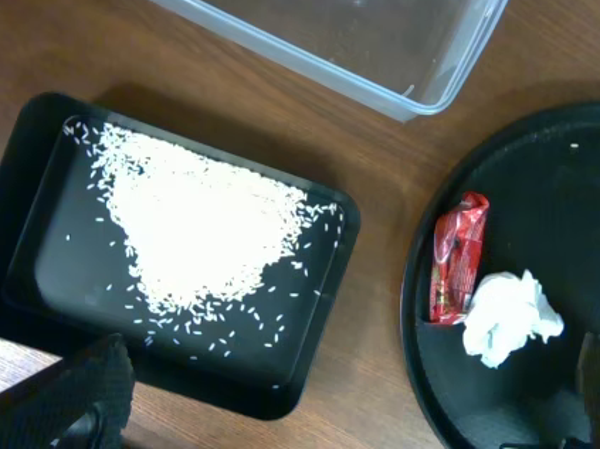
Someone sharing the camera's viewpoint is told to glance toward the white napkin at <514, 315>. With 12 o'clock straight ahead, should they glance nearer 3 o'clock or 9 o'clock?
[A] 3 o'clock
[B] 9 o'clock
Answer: A
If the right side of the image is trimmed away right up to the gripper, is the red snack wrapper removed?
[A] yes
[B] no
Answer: A
